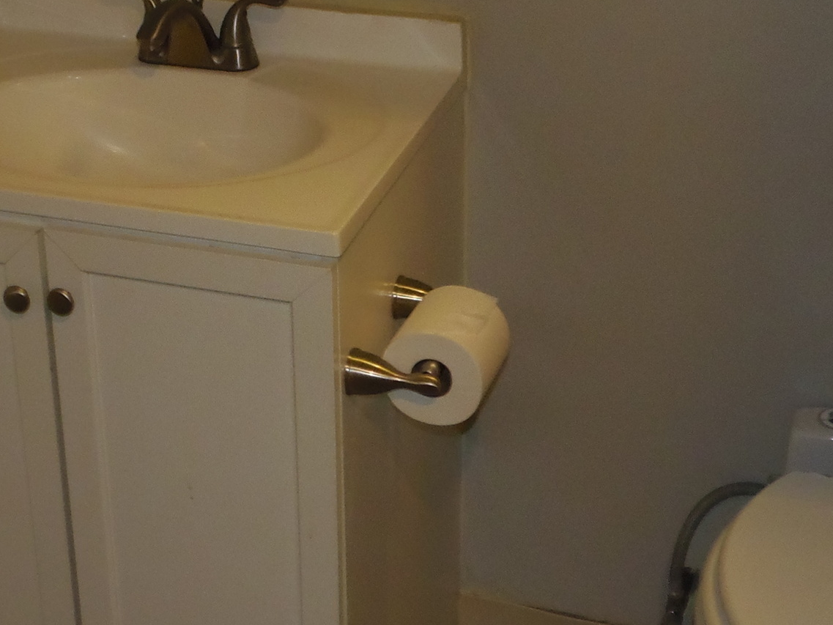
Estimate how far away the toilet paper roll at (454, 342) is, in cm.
156.0
